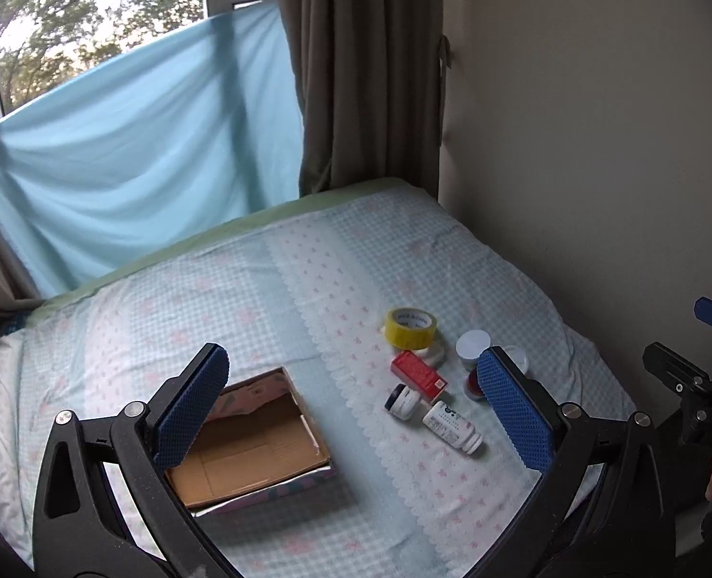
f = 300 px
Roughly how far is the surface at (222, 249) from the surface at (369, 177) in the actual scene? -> Just about 21.7 inches.
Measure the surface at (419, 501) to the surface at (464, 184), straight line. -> That's roughly 36.3 inches.
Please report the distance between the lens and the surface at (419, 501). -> Roughly 15.0 inches.
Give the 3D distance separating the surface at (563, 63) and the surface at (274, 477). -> Estimated: 40.6 inches.
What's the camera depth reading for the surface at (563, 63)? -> Depth: 15.7 inches.
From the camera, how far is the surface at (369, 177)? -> I'd estimate 38.7 inches.
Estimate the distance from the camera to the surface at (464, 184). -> The depth is 36.3 inches.
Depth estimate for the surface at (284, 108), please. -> Somewhere near 33.3 inches.
